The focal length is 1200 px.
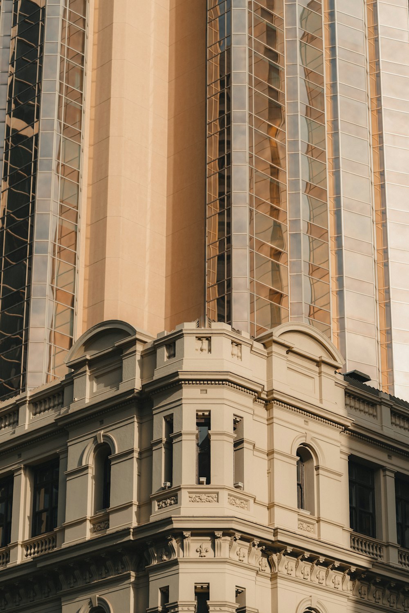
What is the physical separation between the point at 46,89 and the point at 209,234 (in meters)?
14.7

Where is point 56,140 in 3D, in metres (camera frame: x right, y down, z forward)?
(-9.10, -10.22, 73.94)

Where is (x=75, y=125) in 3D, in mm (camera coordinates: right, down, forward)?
(-7982, -11218, 74750)

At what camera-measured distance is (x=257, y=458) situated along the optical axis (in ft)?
133

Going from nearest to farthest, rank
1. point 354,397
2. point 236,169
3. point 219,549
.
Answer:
point 219,549
point 354,397
point 236,169

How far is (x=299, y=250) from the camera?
71312mm

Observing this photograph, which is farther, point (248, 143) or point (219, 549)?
point (248, 143)

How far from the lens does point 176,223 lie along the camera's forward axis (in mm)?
73188

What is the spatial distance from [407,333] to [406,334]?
0.35 ft

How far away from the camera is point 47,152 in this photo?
73.9 meters

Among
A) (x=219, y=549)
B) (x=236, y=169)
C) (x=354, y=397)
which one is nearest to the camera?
(x=219, y=549)

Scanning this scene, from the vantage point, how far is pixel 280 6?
251 ft

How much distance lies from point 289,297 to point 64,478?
1137 inches

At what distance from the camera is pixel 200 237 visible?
71312 millimetres

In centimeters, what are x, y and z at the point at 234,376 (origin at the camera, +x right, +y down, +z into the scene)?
(100, 234, 4012)

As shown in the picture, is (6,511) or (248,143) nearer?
(6,511)

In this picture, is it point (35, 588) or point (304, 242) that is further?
point (304, 242)

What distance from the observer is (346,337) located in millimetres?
71688

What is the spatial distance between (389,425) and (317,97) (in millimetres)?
34584

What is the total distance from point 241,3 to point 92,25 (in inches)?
398

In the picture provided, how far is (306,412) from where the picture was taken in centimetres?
4272

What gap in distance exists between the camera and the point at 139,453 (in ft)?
134

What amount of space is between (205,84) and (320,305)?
15.3 metres
